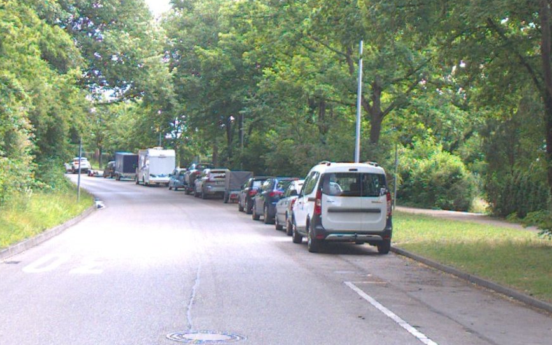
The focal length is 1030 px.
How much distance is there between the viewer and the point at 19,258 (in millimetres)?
18651

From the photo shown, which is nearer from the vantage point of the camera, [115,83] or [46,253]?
[46,253]

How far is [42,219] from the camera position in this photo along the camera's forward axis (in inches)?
1015

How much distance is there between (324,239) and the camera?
21.6 meters

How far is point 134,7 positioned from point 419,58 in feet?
68.8

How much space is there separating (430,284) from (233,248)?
25.0 feet

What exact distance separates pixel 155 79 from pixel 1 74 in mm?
28419

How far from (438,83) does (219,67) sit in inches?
804

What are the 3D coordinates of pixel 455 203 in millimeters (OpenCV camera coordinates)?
(7879, 1280, 45523)

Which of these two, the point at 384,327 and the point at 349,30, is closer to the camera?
the point at 384,327

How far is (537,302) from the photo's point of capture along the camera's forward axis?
12983 millimetres

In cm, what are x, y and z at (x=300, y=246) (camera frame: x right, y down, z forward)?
(55, 158, 2332)

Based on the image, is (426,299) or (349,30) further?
(349,30)

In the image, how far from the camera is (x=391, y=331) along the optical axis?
1049 centimetres

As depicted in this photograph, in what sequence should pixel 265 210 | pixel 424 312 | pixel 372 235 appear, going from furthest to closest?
pixel 265 210, pixel 372 235, pixel 424 312

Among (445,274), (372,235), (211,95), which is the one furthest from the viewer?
(211,95)

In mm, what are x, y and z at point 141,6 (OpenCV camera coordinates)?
(-6648, -7811, 50541)

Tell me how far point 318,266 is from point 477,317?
252 inches

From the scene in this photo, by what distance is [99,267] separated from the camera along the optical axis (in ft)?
56.1

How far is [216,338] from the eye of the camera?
31.9 ft

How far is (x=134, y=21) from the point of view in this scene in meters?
52.8

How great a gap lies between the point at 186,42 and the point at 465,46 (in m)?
41.8

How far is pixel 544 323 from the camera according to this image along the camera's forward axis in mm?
11369
